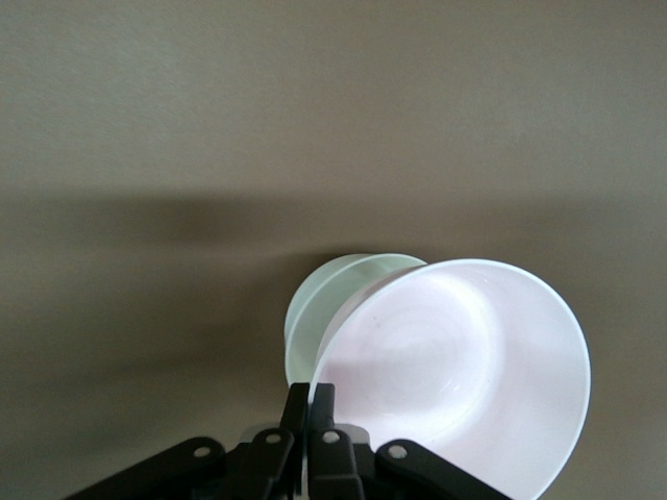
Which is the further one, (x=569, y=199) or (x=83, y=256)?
(x=569, y=199)

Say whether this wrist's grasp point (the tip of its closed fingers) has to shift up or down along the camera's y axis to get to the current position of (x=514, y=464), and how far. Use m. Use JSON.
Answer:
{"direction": "down", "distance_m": 0.029}

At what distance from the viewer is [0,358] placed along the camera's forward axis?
0.214 metres

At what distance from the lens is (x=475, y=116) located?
0.959ft

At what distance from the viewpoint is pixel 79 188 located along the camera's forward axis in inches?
8.23

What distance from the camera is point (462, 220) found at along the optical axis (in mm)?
310

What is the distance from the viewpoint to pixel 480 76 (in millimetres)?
286

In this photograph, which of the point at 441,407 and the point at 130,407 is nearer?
the point at 441,407

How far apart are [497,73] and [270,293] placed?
225mm

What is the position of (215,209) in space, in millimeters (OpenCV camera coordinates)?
(-72, -26, 238)

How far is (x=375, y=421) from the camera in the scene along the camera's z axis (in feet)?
0.634

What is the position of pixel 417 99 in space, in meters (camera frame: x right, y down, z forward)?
(0.054, -0.104, 0.271)

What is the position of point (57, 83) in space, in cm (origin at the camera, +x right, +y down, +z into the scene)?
(-13.6, -8.3, 19.5)

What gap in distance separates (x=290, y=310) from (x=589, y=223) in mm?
288

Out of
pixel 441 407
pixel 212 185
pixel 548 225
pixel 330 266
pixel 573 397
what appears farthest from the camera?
pixel 548 225

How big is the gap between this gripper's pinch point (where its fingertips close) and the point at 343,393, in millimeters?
25

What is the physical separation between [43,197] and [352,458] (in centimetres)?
20.0

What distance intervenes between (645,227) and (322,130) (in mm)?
355

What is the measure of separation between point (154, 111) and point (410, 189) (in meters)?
0.168

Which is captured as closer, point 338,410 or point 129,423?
point 338,410

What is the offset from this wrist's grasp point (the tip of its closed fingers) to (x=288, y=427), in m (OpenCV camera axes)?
(-0.005, -0.008, -0.038)

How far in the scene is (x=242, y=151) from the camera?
23.6 centimetres

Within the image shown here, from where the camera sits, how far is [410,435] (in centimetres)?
19.7

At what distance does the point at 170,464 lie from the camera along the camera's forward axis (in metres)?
0.104

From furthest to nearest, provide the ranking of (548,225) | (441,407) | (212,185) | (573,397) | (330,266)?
(548,225) → (330,266) → (212,185) → (441,407) → (573,397)

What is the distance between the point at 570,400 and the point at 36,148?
0.273 meters

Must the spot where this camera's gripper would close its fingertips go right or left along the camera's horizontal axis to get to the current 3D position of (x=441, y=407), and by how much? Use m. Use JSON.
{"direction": "right", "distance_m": 0.062}
